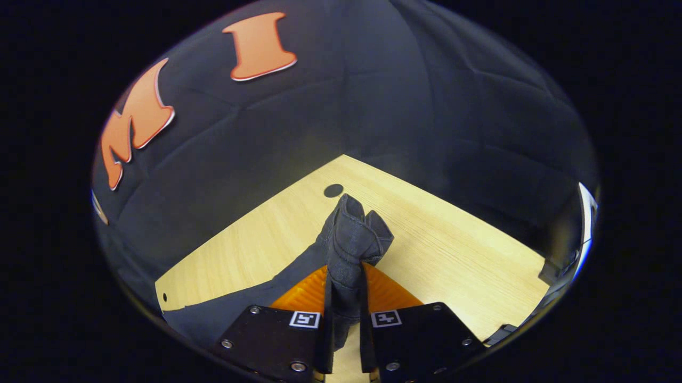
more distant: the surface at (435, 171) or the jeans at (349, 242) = surface at (435, 171)
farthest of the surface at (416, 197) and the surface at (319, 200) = surface at (319, 200)
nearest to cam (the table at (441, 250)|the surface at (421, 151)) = table at (441, 250)
